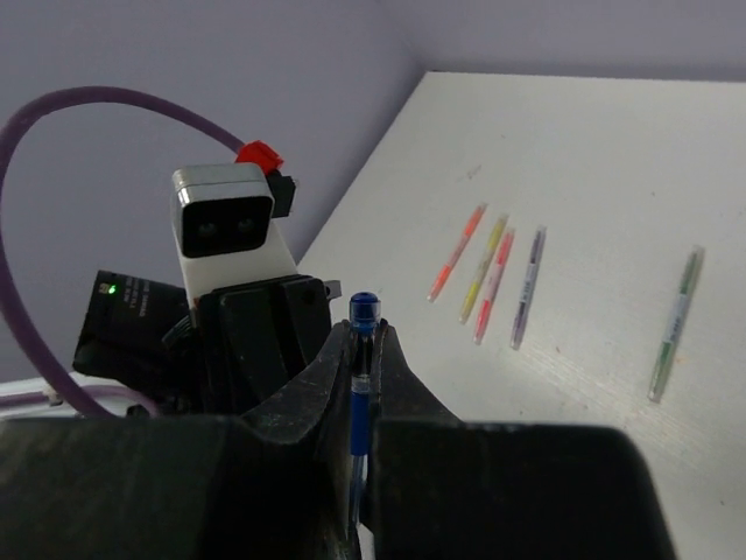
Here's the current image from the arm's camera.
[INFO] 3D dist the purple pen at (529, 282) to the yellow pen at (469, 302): 78 millimeters
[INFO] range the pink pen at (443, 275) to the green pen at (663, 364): 278 millimeters
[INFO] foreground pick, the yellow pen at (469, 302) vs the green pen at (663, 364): the green pen
